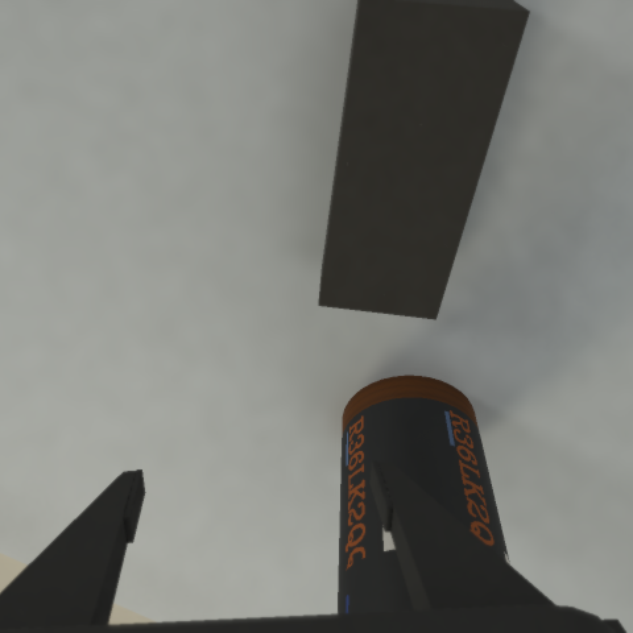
**Could you tell me the side and height adjustment to line the gripper up with the block near (x=413, y=147) in millimetres?**
Correction is 51 mm right and 84 mm up.

**Could you tell me the side and height adjustment to line the gripper up with the spot at pixel (x=632, y=261) in millimetres?**
Correction is 150 mm right and 38 mm up.

**State the distance between the gripper fingertips and the bottle near (x=426, y=452). Give it in millimetres.**
It measures 100 mm.

**How far should I advance the hand so its fingertips are level with the spot at pixel (x=21, y=433) in millimetres?**
Looks like 157 mm.

**The gripper needs to line up with the spot at pixel (x=21, y=433); what side-to-side move does that take in millimetres?**
Approximately 140 mm left.

**If the gripper moves 100 mm in the direction it points, is it still short of the block near (x=413, y=147), or not?**
No

**From the tips of the fingers, how far forward along the approach axis is the spot at pixel (x=632, y=261) in millimetres?**
Around 76 mm to go.

